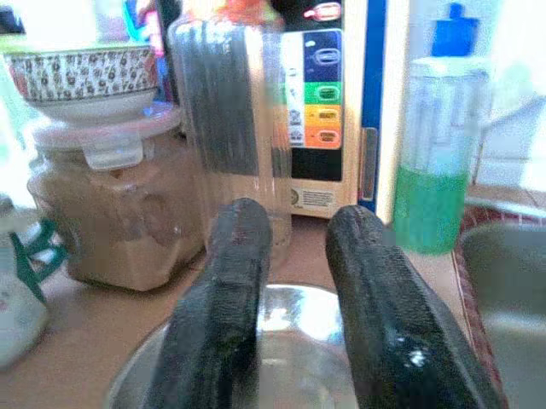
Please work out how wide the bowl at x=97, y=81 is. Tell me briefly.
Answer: A grasp on the bowl at x=97, y=81 requires a jaw opening of about 45mm.
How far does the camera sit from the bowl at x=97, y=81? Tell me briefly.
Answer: The camera sees the bowl at x=97, y=81 at a depth of 227mm.
